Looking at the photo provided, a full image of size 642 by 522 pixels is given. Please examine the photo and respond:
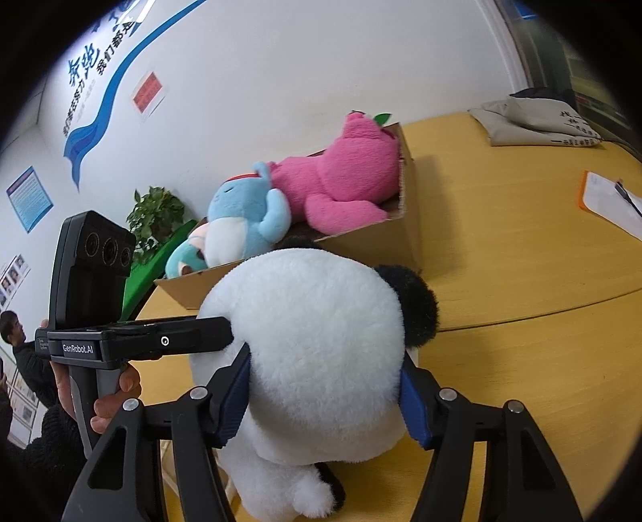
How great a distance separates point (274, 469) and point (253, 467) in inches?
0.51

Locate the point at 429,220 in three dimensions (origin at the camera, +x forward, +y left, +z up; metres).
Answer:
(0.280, -0.132, 0.069)

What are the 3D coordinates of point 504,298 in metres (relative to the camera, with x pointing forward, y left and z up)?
(0.166, -0.153, -0.018)

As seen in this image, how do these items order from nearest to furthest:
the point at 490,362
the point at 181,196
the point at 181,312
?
the point at 490,362 → the point at 181,312 → the point at 181,196

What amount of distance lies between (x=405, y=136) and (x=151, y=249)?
52.25 inches

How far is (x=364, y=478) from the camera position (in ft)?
0.410

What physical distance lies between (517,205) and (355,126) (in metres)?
0.225

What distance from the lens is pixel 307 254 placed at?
131mm

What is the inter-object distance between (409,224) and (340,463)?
0.203 metres

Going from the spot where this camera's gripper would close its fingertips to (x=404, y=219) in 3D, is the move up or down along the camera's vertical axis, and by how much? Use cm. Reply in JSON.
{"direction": "up", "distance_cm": 8.3}

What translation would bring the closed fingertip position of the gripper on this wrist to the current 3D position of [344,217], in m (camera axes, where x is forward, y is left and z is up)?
(0.164, -0.026, 0.108)

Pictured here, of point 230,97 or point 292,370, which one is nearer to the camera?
point 292,370

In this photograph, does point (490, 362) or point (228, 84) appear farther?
point (228, 84)

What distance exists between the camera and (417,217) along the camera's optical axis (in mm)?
262

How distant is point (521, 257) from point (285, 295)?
8.60 inches

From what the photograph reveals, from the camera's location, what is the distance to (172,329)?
0.118 m

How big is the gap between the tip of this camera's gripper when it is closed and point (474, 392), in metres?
0.112

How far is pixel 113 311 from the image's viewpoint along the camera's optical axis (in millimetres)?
165

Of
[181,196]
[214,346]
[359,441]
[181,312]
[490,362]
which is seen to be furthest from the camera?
[181,196]

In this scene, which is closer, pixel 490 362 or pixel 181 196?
pixel 490 362

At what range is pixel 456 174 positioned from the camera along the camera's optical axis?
1.058 feet

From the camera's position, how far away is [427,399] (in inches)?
2.75

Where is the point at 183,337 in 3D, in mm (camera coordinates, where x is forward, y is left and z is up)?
(117, 77, -33)

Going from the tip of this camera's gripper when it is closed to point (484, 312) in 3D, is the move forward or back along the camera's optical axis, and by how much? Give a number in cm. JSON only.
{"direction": "forward", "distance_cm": 4.0}

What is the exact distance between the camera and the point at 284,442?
96mm

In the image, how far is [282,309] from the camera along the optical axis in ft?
0.359

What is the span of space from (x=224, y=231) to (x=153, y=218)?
1044mm
